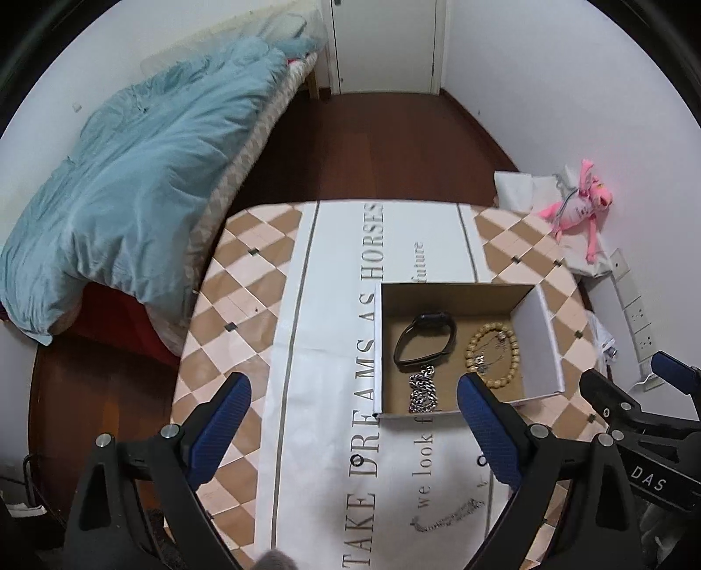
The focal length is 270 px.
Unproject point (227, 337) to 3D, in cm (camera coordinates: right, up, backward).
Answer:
(-15.6, -4.8, -30.8)

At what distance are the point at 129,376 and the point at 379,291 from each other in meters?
1.022

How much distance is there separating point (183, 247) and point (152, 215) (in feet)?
0.257

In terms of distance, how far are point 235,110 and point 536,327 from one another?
2.398 ft

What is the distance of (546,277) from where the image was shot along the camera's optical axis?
0.326 m

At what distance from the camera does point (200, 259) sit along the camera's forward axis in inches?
17.39

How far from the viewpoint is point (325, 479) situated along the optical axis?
0.226 metres

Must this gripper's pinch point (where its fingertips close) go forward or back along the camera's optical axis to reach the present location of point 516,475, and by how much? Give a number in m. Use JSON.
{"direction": "back", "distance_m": 0.074}

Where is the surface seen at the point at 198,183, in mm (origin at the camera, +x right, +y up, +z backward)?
(-276, 206, -392)

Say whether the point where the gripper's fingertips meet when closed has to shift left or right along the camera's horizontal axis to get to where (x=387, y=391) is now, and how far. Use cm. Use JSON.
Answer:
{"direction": "right", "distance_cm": 3.6}

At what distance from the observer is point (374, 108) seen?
159.6cm

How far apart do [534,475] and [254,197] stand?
128.7cm

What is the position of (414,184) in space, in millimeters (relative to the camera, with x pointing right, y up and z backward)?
(280, 514, -1115)

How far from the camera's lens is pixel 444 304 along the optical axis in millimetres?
280

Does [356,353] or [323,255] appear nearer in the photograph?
[356,353]

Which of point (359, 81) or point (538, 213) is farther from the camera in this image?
point (359, 81)

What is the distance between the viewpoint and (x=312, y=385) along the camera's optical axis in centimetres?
27.7

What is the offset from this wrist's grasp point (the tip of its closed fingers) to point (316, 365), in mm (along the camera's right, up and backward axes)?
(-39, -39, -157)

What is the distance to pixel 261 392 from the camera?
0.274 meters

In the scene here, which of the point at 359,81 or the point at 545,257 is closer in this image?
the point at 545,257

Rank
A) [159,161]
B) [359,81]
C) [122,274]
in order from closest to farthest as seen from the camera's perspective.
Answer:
[122,274], [159,161], [359,81]

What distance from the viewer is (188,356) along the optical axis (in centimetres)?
29.6

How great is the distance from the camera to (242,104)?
51.6 cm

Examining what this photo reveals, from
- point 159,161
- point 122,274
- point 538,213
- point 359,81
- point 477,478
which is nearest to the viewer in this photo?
point 477,478

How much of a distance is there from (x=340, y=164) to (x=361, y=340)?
116.1cm

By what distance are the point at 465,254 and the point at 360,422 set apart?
0.852ft

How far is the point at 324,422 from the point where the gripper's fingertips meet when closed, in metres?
0.160
